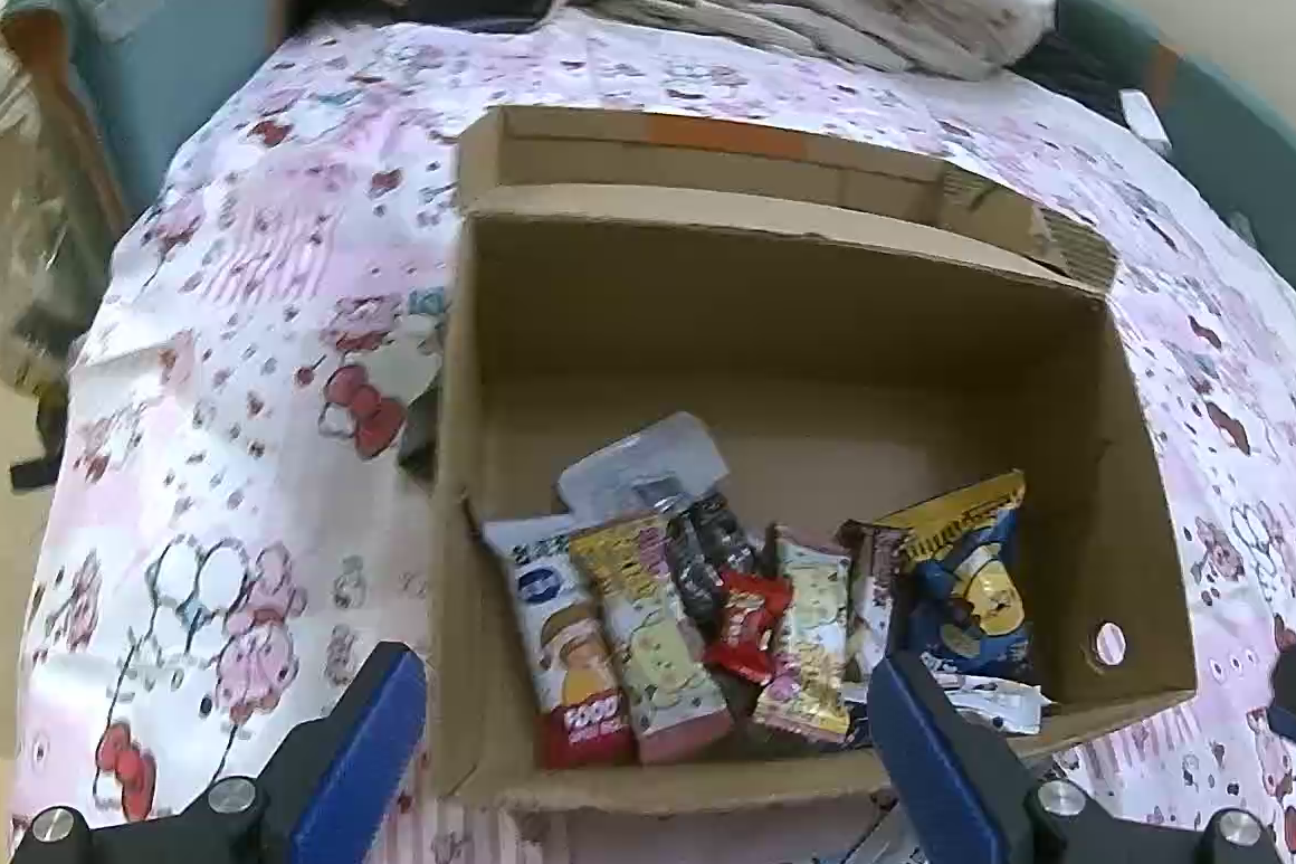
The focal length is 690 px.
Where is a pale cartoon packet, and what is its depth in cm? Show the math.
Pixel: (674, 699)
Opposite edges: (615, 650), (692, 623)
Apparent size = √((692 - 615)² + (650 - 623)²) = 82 px
True size ≈ 3.0 cm
Depth = focal length · true size / apparent size = 690 · 3.0 / 82 = 25.2 cm
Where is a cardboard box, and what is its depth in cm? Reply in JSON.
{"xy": [878, 325], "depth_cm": 28.5}
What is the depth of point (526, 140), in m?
0.360
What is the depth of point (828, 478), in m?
0.315
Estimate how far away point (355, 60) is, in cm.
60.4
